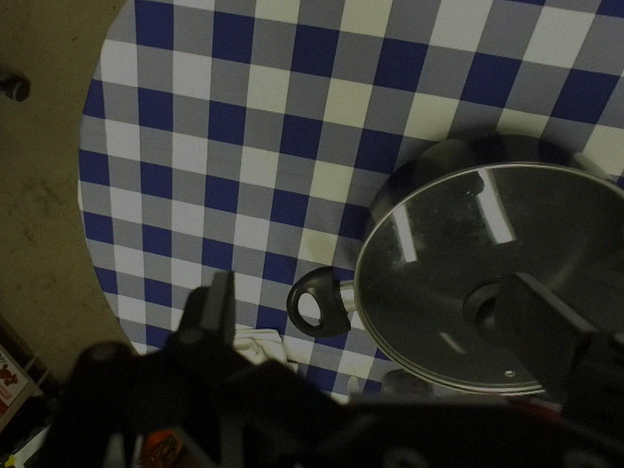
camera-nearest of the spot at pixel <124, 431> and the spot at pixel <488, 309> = spot at pixel <124, 431>
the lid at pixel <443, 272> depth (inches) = 16.7
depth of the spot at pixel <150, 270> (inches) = 25.1
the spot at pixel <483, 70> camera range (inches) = 17.4
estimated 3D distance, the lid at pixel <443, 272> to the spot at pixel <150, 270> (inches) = 15.6
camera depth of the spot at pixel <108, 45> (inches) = 19.1
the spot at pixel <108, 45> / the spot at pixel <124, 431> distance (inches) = 19.5
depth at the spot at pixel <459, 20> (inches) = 16.7
